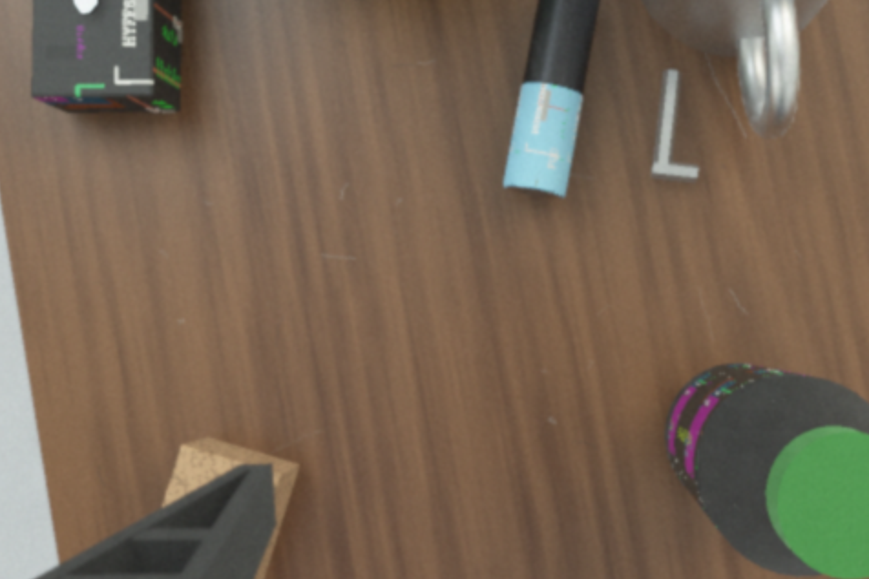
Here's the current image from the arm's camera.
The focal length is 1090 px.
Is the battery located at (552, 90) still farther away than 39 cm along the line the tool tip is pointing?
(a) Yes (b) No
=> b
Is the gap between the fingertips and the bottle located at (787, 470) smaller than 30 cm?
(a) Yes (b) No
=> a
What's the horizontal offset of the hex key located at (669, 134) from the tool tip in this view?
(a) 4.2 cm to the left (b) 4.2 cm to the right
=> b
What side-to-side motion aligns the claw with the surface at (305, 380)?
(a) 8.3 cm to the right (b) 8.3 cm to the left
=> b
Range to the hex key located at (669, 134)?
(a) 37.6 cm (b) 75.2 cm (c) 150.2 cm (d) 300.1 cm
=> a
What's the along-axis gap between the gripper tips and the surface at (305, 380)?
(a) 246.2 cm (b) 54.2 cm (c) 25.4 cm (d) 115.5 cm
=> c
